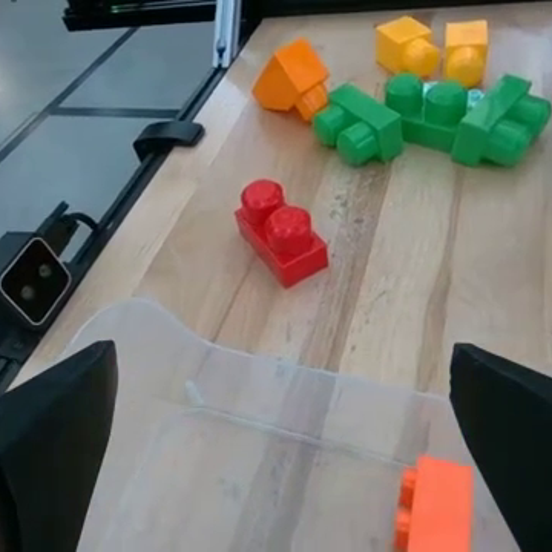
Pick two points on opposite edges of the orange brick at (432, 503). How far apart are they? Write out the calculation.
Actual size: about 2.5 cm
Edge pixels: (399, 503), (473, 503)
Size in the image = 473 - 399 = 74 px
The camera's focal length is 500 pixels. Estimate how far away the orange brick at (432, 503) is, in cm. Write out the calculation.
Distance from the camera = focal length * actual size / size in the image = 500 * 2.5 / 74 = 16.9 cm
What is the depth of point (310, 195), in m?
0.347
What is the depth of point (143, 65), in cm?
247.8
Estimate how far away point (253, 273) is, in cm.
31.2
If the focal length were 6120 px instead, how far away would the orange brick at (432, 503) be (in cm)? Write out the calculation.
Distance from the camera = focal length * actual size / size in the image = 6120 * 2.5 / 74 = 206.8 cm
